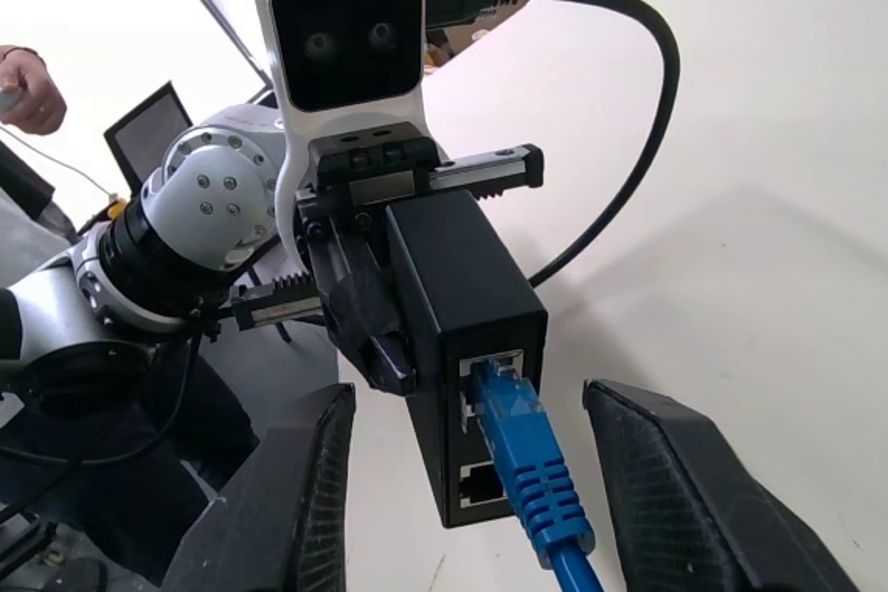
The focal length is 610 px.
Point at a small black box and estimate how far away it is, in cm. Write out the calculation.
Pixel: (469, 303)
Endpoints: (416, 363), (543, 348)
Size in pixels = sqrt((543 - 416)**2 + (363 - 348)**2) = 128 px
Physical size ~ 2.7 cm
Distance from the camera = focal length * physical size / size in pixels = 610 * 2.7 / 128 = 12.9 cm
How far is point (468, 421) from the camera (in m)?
0.13
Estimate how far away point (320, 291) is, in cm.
15.7
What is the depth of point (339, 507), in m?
0.10
